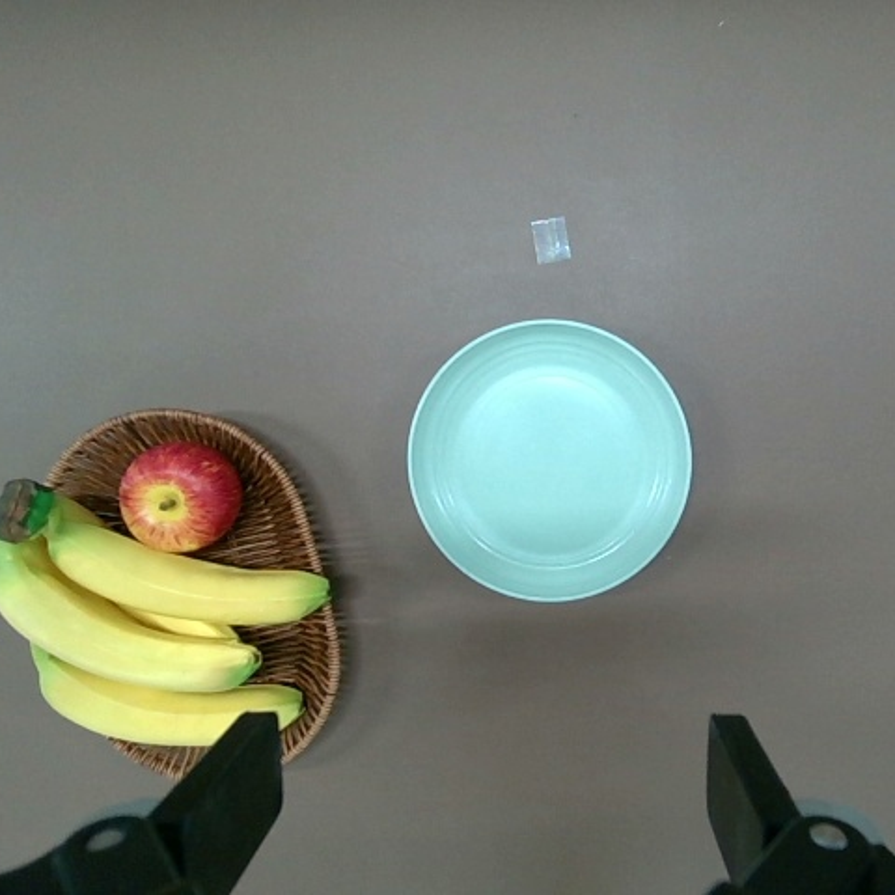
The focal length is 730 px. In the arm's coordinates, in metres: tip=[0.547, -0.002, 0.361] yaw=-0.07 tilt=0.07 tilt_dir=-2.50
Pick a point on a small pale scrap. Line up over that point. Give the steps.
Small pale scrap: pixel (550, 239)
Going straight down, the gripper lands at: (555, 475)
Gap right in the picture ≈ -0.001 m
Gap up in the picture ≈ 0.166 m
Picture right, in the arm's axes = (cos(yaw), sin(yaw)) = (cos(-0.07), sin(-0.07)) = (0.998, -0.070)
Picture up, in the arm's axes = (-sin(yaw), cos(yaw)) = (0.070, 0.998)
Move = gap right · picture right + gap up · picture up = -0.001 · (0.998, -0.070) + 0.166 · (0.070, 0.998) = (0.011, 0.166) m
Target = tip + move = (0.547, -0.002) + (0.011, 0.166) = (0.558, 0.164) m
Distance to move = √(0.011² + 0.166²) = 0.166 m
Lined up already (within 0.02 m)? 0.166 ≥ 0.02, so no
